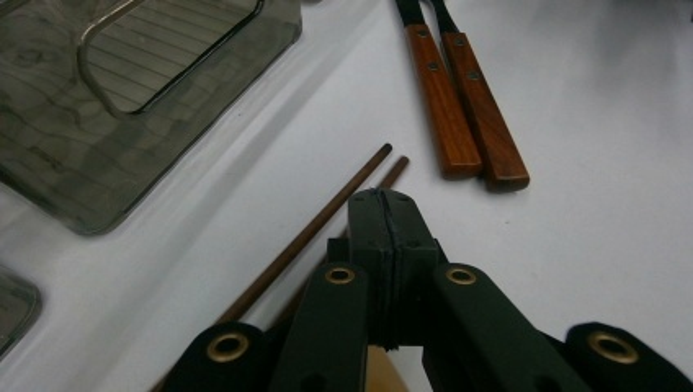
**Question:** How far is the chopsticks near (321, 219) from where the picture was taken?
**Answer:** About 13.6 centimetres from the camera.

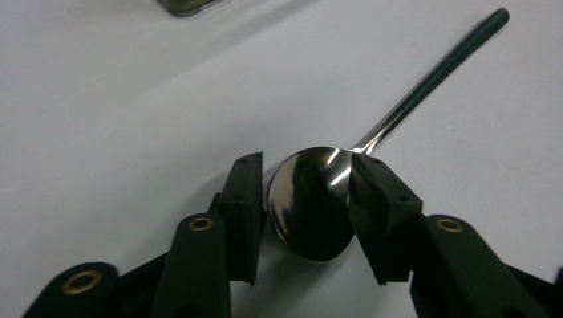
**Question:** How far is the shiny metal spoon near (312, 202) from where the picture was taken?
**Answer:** About 9.1 centimetres from the camera.

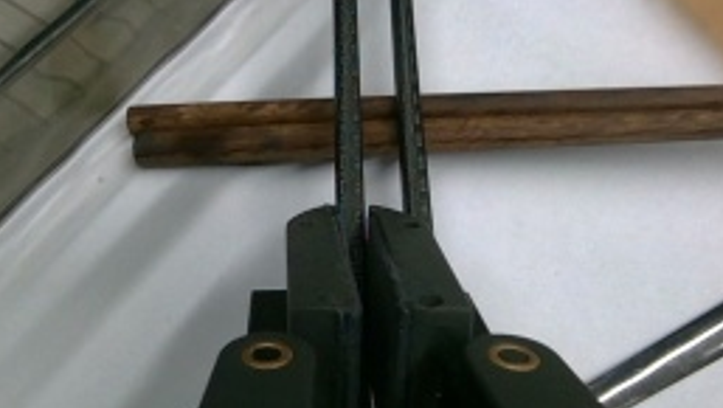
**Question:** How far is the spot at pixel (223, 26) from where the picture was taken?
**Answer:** About 15.0 centimetres from the camera.

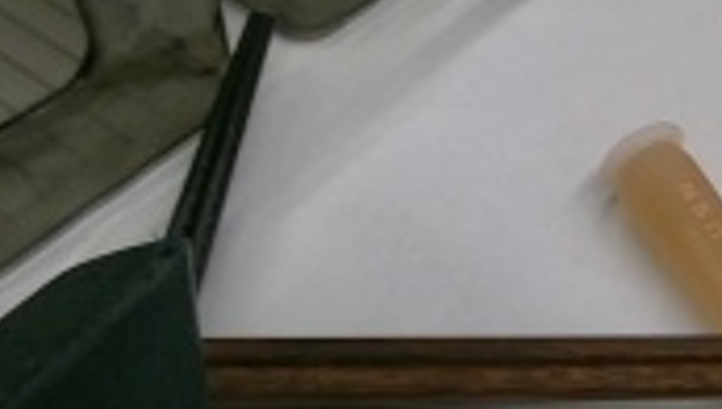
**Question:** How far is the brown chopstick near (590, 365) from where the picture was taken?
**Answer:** About 15.6 centimetres from the camera.

